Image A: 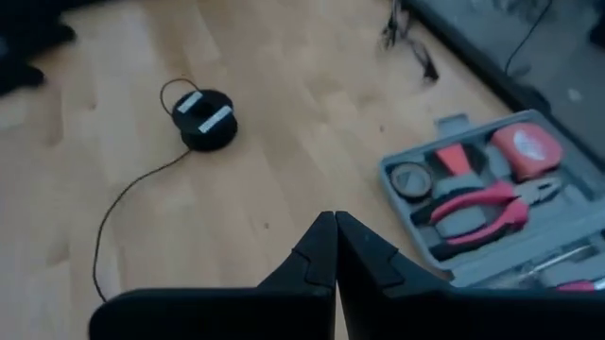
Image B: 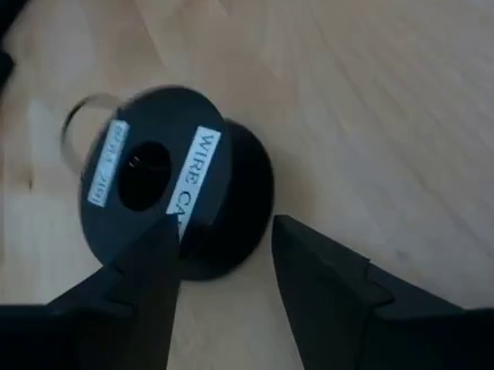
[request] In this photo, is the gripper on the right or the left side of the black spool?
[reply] Right.
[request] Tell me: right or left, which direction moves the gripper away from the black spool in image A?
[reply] Right.
